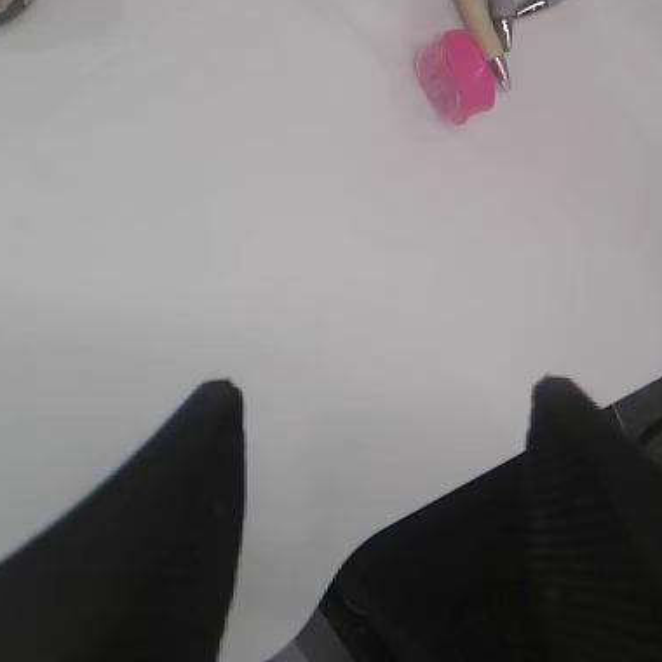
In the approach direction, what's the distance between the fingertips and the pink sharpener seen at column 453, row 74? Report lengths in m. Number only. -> 0.26
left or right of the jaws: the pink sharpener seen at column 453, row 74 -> right
